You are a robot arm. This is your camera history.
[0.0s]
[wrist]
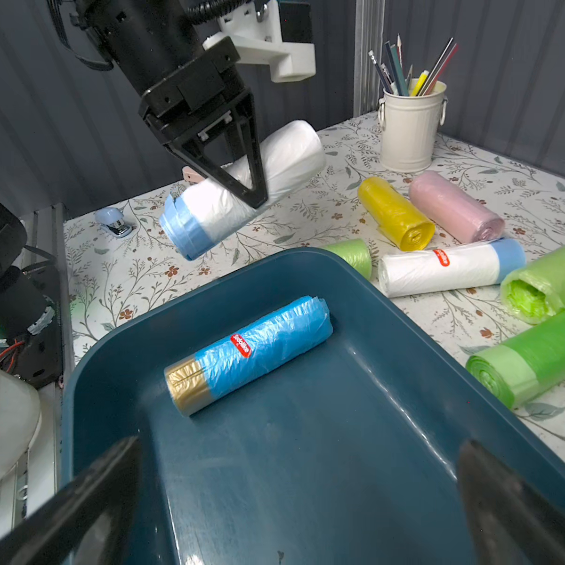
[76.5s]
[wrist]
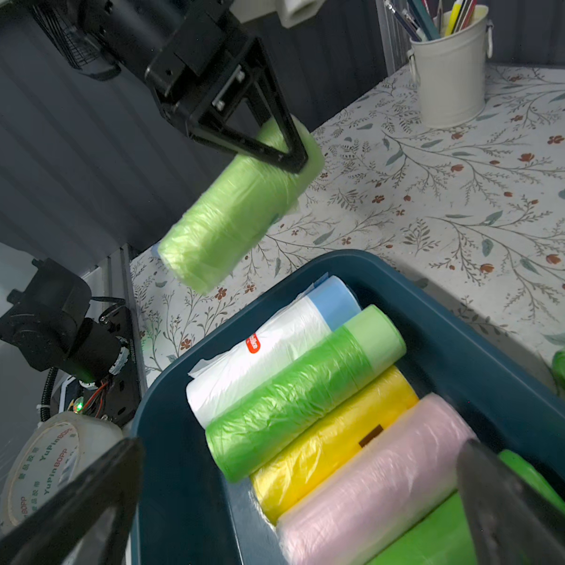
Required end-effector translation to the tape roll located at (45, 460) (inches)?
left by 10.3 inches, then down by 8.3 inches, then forward by 5.7 inches
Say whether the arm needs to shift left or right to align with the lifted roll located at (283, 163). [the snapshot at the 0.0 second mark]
left
